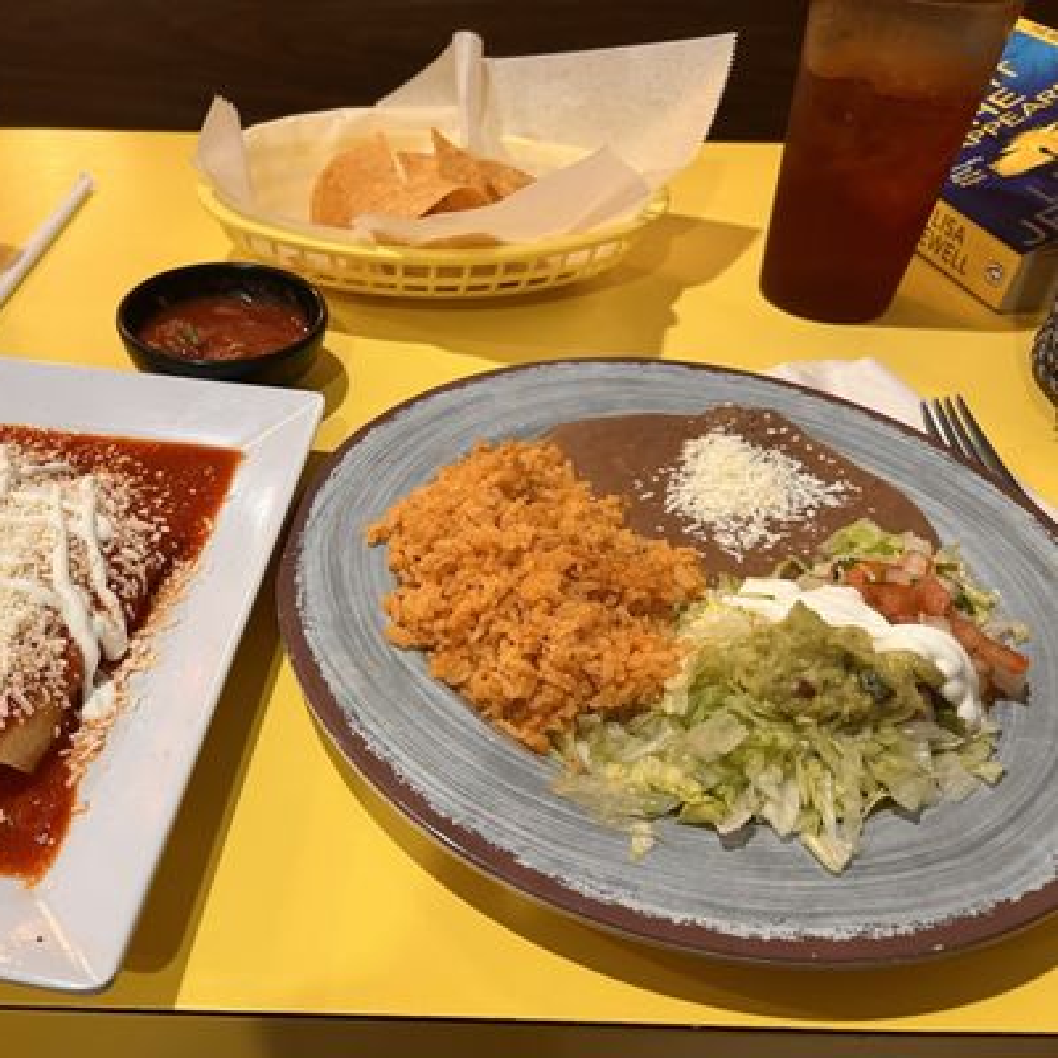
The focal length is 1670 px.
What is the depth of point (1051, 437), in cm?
65.9
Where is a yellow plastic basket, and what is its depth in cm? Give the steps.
Pixel: (429, 263)
Edge pixels: (239, 252), (620, 257)
Size in the image = √((620 - 239)² + (257 - 252)²) = 381 px
Physical size ≈ 16.2 cm
Distance from the camera = focal length · physical size / size in the image = 1670 · 16.2 / 381 = 71.0 cm
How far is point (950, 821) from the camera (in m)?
0.49
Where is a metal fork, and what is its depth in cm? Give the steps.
Pixel: (964, 435)
Edge pixels: (924, 400), (1022, 490)
Size in the image = √((1022 - 924)² + (490 - 400)²) = 133 px
Physical size ≈ 5.1 cm
Distance from the camera = focal length · physical size / size in the image = 1670 · 5.1 / 133 = 64.0 cm
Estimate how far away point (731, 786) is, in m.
0.50
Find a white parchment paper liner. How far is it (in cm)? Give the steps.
Pixel: (498, 117)
Edge pixels: (207, 175), (715, 107)
Size in the image = √((715 - 207)² + (175 - 107)²) = 513 px
Physical size ≈ 23.8 cm
Distance from the camera = focal length · physical size / size in the image = 1670 · 23.8 / 513 = 77.5 cm
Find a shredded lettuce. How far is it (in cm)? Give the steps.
Pixel: (773, 741)
Edge pixels: (562, 752), (990, 736)
Size in the image = √((990 - 562)² + (752 - 736)²) = 428 px
Physical size ≈ 13.0 cm
Distance from the camera = focal length · physical size / size in the image = 1670 · 13.0 / 428 = 50.7 cm
